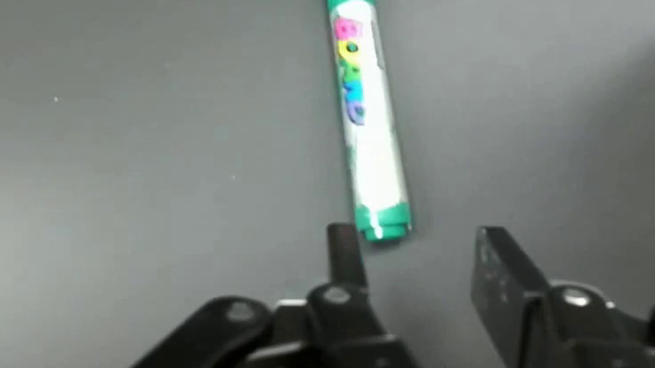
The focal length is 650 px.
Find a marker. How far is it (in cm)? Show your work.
Position in the image: (384, 222)
Edges: (339, 85), (386, 79)
Size in pixels = sqrt((386 - 339)**2 + (85 - 79)**2) = 47 px
Physical size ~ 1.7 cm
Distance from the camera = focal length * physical size / size in pixels = 650 * 1.7 / 47 = 23.5 cm
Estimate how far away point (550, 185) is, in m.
0.24
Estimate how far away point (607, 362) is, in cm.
9.9
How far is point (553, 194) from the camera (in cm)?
24.0
